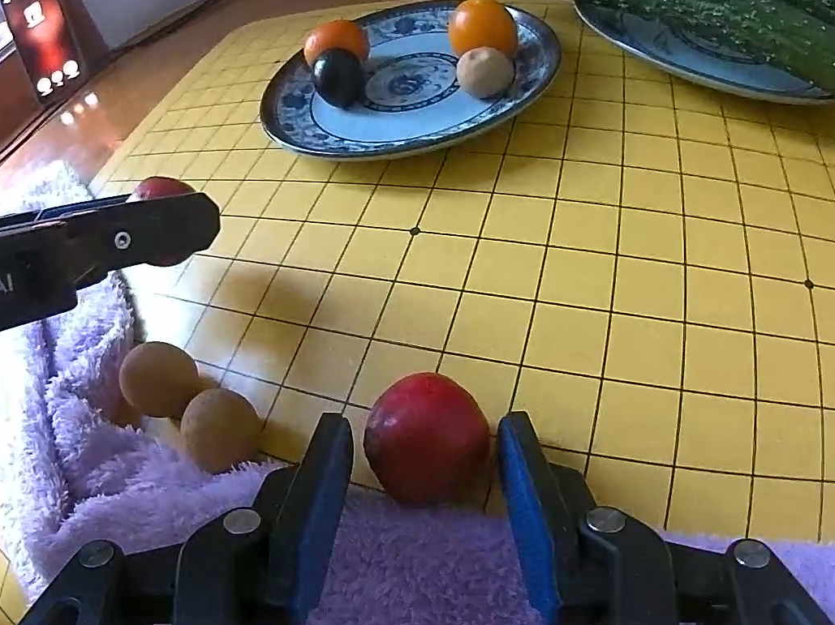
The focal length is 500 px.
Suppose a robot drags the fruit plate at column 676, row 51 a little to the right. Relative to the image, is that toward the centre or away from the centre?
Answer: Away from the centre.
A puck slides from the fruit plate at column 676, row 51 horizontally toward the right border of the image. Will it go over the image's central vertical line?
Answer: No.
